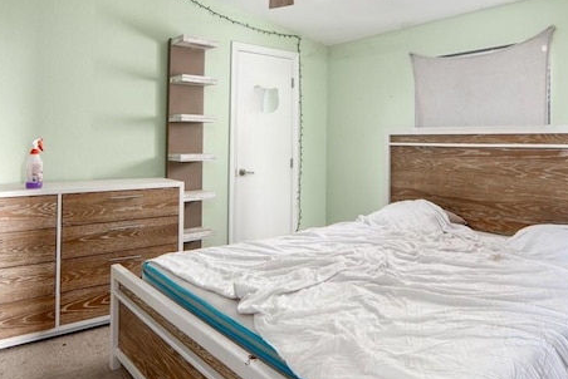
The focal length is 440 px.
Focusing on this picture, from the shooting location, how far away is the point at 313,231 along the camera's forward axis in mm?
2951

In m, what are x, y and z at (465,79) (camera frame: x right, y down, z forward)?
(1.39, -0.84, 3.22)

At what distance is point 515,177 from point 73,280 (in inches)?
117

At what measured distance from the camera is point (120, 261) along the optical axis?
3.06m

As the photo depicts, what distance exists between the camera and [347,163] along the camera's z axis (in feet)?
14.4

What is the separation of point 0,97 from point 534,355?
328 centimetres

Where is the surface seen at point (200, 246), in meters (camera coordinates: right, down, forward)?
(-0.70, 0.48, 3.82)

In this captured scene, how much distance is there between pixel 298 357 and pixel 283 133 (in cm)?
323

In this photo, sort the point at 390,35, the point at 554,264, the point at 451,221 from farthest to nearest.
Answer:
the point at 390,35
the point at 451,221
the point at 554,264

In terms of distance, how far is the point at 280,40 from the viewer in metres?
4.26

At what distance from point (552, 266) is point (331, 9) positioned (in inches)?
104

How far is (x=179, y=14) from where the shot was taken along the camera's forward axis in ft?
12.0

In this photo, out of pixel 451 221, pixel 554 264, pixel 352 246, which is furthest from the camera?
pixel 451 221

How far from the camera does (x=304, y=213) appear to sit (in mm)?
4587

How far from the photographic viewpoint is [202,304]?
180 centimetres

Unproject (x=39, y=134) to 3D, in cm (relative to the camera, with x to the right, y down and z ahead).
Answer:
(-165, -38, 315)

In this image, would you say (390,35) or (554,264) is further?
(390,35)

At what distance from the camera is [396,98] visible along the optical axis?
3.81 metres

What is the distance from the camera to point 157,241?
3198 mm

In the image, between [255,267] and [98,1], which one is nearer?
[255,267]

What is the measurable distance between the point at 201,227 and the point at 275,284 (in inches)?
82.5

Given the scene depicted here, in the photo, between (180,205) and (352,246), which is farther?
(180,205)

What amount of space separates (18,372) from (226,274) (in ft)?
4.31
